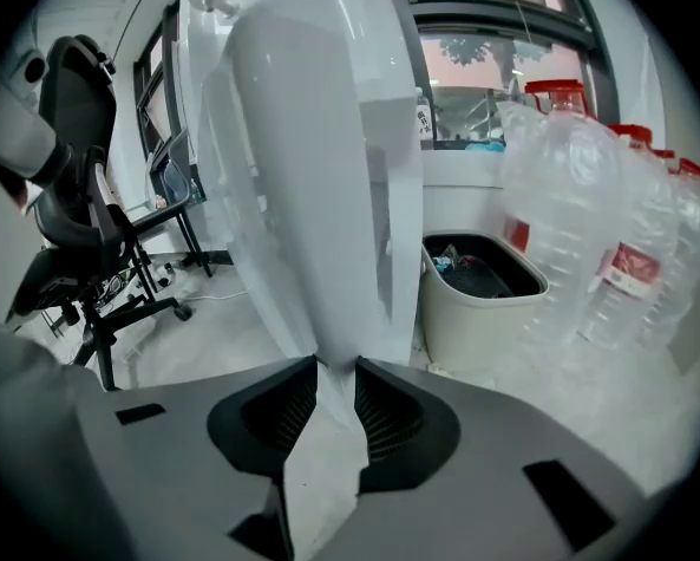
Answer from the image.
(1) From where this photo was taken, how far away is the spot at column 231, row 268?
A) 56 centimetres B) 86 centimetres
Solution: B
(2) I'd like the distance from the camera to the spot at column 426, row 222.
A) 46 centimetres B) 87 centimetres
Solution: A
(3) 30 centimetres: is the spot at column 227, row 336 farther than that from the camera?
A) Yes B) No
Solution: A
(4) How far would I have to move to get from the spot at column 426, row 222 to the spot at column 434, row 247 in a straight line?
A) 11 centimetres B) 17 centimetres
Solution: A
